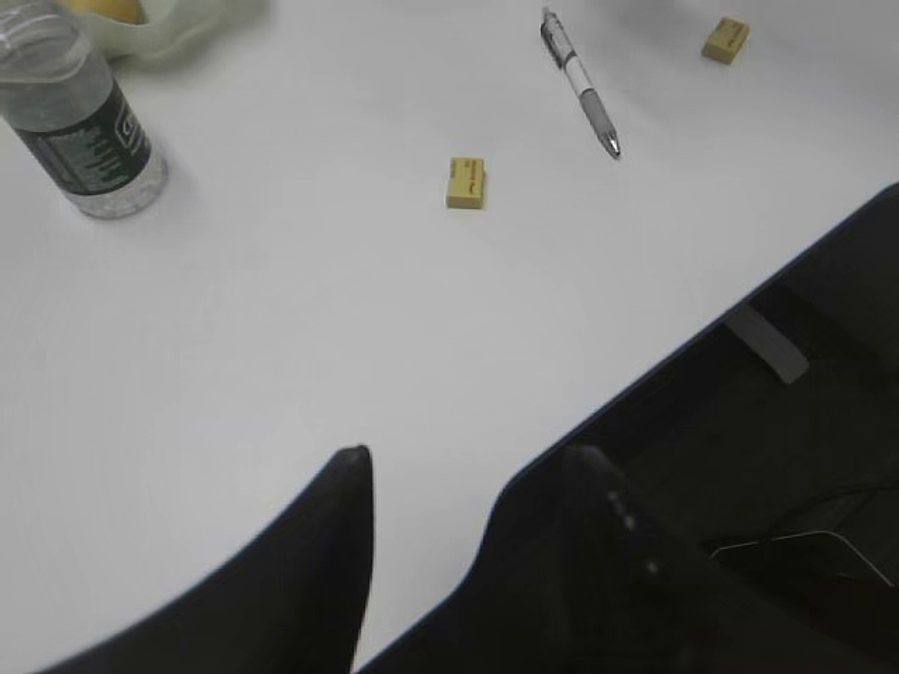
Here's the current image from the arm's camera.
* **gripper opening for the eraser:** 2 cm
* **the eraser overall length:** 3 cm
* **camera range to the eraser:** 42 cm
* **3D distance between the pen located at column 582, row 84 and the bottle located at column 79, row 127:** 31 cm
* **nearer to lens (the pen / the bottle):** the bottle
